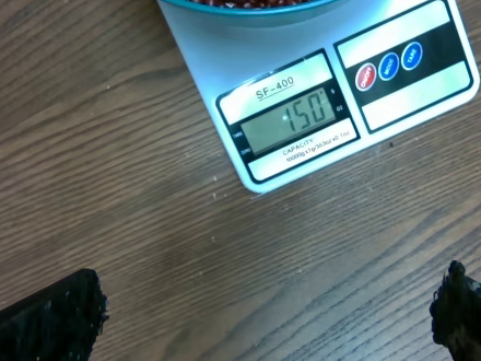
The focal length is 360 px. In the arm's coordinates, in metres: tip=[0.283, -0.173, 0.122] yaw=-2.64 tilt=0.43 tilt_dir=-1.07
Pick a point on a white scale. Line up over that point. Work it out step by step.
White scale: pixel (317, 85)
Going straight down, the gripper lands at: (275, 213)
Gap right in the picture ≈ 0.024 m
Gap up in the picture ≈ 0.077 m
Picture right, in the arm's axes = (cos(yaw), sin(yaw)) = (cos(-2.64), sin(-2.64)) = (-0.877, -0.481)
Picture up, in the arm's axes = (-sin(yaw), cos(yaw)) = (0.481, -0.877)
Move = gap right × picture right + gap up × picture up = 0.024 × (-0.877, -0.481) + 0.077 × (0.481, -0.877) = (0.016, -0.079) m
Goal = tip + move = (0.283, -0.173) + (0.016, -0.079) = (0.299, -0.252) m
Length of the move = √(0.016² + (-0.079)²) = 0.081 m
Lined up to begin with (within 0.02 m)? 0.081 ≥ 0.02, so no
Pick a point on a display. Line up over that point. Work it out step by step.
Display: pixel (298, 116)
Going straight down, the gripper lands at: (275, 213)
Gap right in the picture ≈ 0.013 m
Gap up in the picture ≈ 0.060 m
Picture right, in the arm's axes = (cos(yaw), sin(yaw)) = (cos(-2.64), sin(-2.64)) = (-0.877, -0.481)
Picture up, in the arm's axes = (-sin(yaw), cos(yaw)) = (0.481, -0.877)
Move = gap right × picture right + gap up × picture up = 0.013 × (-0.877, -0.481) + 0.060 × (0.481, -0.877) = (0.017, -0.059) m
Goal = tip + move = (0.283, -0.173) + (0.017, -0.059) = (0.300, -0.232) m
Length of the move = √(0.017² + (-0.059)²) = 0.061 m
Lined up to begin with (within 0.02 m)? 0.061 ≥ 0.02, so no
